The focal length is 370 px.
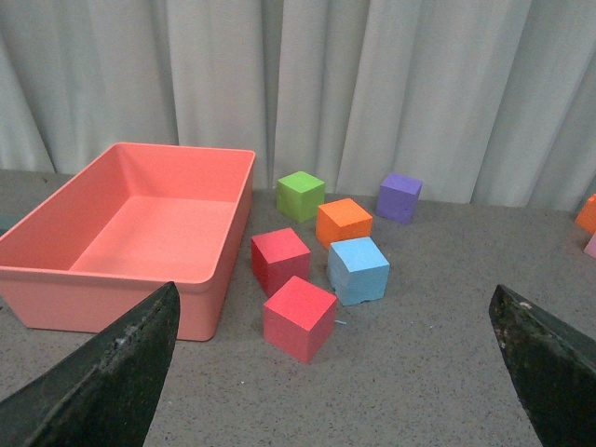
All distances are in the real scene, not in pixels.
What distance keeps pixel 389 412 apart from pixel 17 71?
79.4 cm

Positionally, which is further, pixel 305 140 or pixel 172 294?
pixel 305 140

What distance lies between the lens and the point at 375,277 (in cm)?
46.8

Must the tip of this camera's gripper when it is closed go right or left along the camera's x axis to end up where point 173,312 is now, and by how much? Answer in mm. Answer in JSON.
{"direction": "left", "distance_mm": 42}

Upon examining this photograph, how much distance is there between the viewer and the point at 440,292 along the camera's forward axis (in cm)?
51.3

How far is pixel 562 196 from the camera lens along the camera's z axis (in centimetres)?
71.5

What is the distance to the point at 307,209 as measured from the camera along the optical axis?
63.7cm

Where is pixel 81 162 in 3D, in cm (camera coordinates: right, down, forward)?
(-43.9, -13.5, 74.9)

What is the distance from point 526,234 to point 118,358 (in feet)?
2.393

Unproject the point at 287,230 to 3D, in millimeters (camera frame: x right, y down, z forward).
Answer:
(-14, 2, 514)

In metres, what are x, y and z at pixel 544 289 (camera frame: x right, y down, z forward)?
(0.357, 0.087, 0.533)

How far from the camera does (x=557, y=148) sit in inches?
26.25

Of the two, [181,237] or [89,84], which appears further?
[89,84]

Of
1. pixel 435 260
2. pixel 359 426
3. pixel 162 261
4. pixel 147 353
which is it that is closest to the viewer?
pixel 147 353

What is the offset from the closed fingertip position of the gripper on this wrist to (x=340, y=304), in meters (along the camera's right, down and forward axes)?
(0.046, 0.080, 0.384)

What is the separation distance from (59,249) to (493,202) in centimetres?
74.6

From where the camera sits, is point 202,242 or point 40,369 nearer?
point 40,369

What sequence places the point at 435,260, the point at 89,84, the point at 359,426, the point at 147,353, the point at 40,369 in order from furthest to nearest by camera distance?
the point at 89,84 > the point at 435,260 > the point at 40,369 > the point at 359,426 > the point at 147,353

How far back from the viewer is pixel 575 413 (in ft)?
0.237

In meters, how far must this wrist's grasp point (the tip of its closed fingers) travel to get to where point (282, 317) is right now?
0.294

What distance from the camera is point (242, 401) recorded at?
366 millimetres

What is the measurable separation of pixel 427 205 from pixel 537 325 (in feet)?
2.184

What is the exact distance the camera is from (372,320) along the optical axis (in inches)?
18.25

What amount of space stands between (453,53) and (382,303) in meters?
0.403

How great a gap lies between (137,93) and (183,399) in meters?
0.523

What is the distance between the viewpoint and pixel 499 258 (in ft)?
1.928

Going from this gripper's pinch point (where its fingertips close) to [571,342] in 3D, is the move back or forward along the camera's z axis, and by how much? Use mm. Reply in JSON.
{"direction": "back", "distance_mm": 27}
